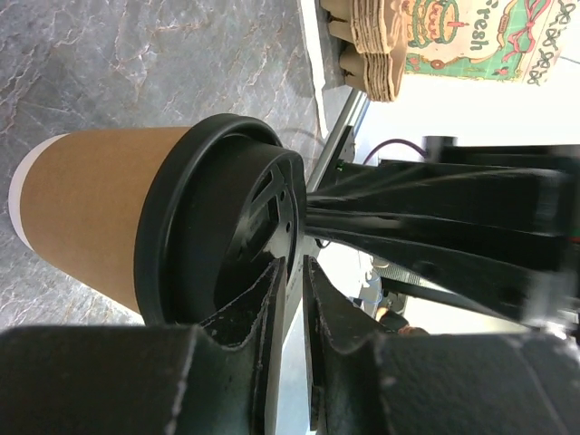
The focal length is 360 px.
Taking depth into account, point <518, 201> and point <192, 100> are 194 mm apart.
The z-distance from the camera to point <192, 100> is 230 mm.
The camera's distance to point <412, 117> comes out to 772 mm.
Point <518, 201> sits 125 mm from the camera.
Comparing point <278, 17> and point <225, 144>, the more distant object is point <278, 17>.
